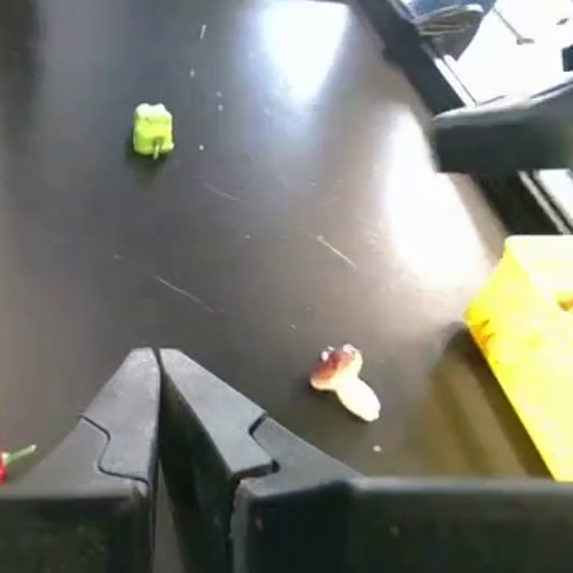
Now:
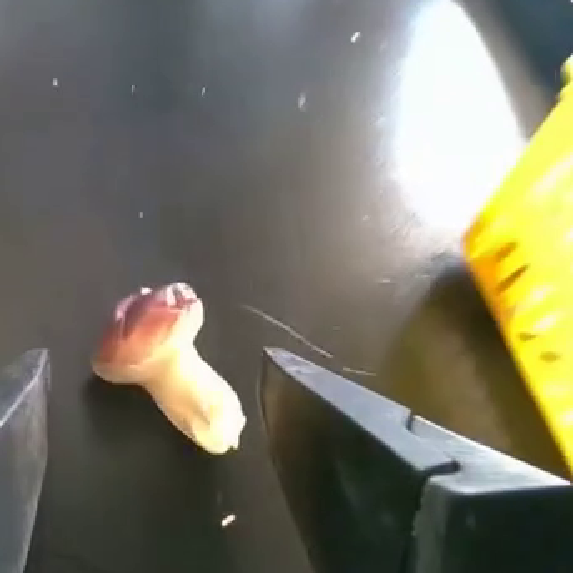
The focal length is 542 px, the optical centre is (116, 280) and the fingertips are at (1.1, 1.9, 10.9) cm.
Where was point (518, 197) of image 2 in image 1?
[488, 299]
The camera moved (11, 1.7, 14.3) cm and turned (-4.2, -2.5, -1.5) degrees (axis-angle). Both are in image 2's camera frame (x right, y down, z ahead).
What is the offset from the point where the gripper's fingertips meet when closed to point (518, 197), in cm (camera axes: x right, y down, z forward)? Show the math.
In image 1: (488, 299)
Lens distortion: small
Without the rotation = (488, 299) rotated by (4.2, 2.5, 1.5) degrees = (524, 270)
Parallax in y = 270 - 197 = 73 px
Pixels from centre = 270 - 280 = -10 px
Depth = (focal length · move down - pixels from centre · move ahead) / parallax = (542 · 1.7 - (-10) · 14.3) / 73 = (921.4 - (-143)) / 73 = 1064.4 / 73 = 14.6 cm
Right of the camera ≈ 11.0 cm
Down from the camera ≈ -2.3 cm
Offset = (right, down, depth) - fingertips = (11.0, -2.3, 14.6) - (1.1, 1.9, 10.9) = (9.9, -4.2, 3.7) cm
Would the fingertips close on that exact spot? no
